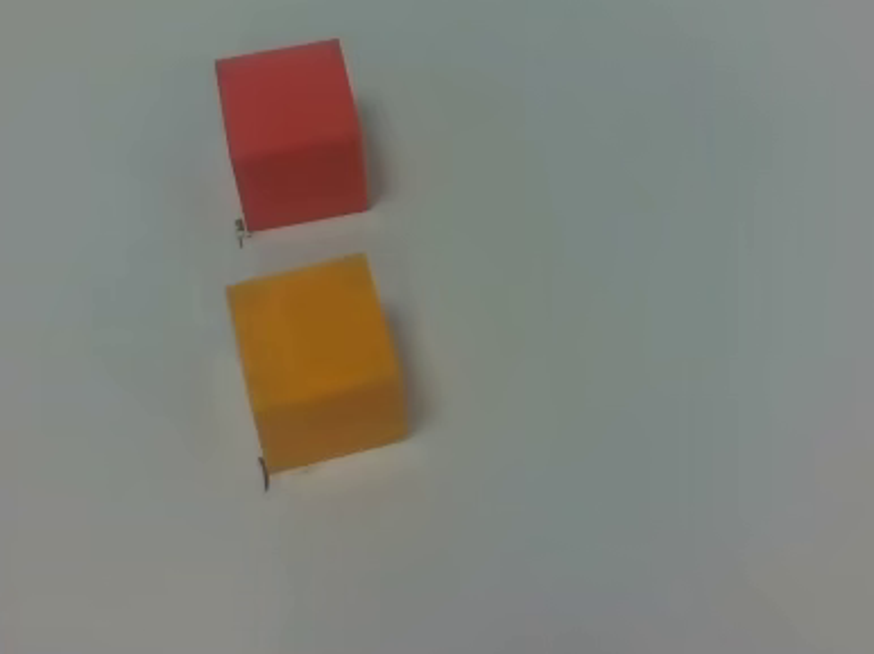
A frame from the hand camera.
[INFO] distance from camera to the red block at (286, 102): 42 centimetres
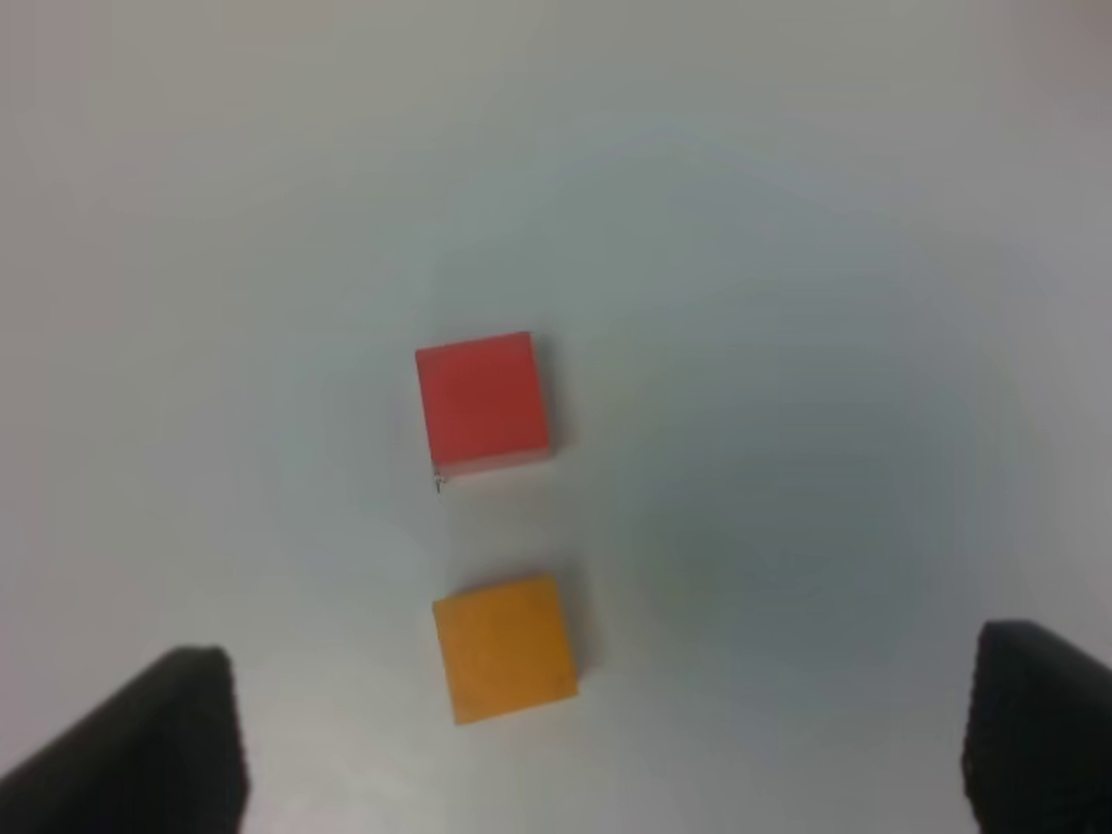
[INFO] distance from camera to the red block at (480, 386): 37 centimetres
